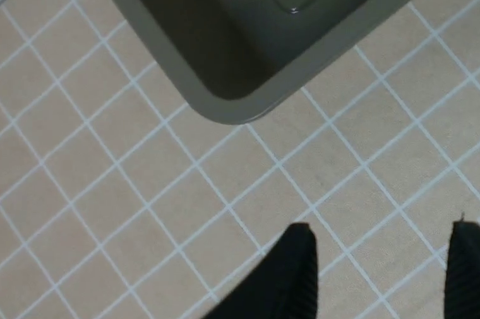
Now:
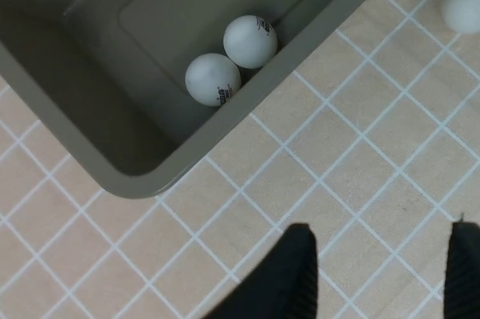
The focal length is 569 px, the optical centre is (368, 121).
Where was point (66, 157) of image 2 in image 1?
[151, 65]
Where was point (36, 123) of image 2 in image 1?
[122, 24]
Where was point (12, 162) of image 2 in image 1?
[96, 63]
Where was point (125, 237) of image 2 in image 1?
[207, 155]
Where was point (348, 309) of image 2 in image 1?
[434, 261]
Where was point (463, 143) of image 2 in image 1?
out of view
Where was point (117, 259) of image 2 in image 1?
[197, 177]
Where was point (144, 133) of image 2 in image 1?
[235, 50]
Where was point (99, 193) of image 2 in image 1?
[183, 106]
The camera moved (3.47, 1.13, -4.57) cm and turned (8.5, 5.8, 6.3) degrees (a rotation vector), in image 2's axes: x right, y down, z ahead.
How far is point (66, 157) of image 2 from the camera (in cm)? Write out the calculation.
In image 1: (151, 65)
Lens distortion: small
Without the rotation = (151, 65) rotated by (-8.5, -5.8, -6.3) degrees = (82, 177)
Parallax in y = 177 - 157 = 20 px
Pixels from centre = 177 - 121 = 56 px
Depth = (focal length * move down - pixels from centre * move ahead) / parallax = (569 * 1.13 - 56 * (-4.57)) / 20 = (642.97 - (-255.92)) / 20 = 898.89 / 20 = 44.9 cm
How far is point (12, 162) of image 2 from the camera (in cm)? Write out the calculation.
In image 1: (96, 63)
Lens distortion: small
Without the rotation = (96, 63) rotated by (-8.5, -5.8, -6.3) degrees = (21, 182)
Parallax in y = 182 - 162 = 20 px
Pixels from centre = 182 - 121 = 61 px
Depth = (focal length * move down - pixels from centre * move ahead) / parallax = (569 * 1.13 - 61 * (-4.57)) / 20 = (642.97 - (-278.77)) / 20 = 921.74 / 20 = 46.1 cm
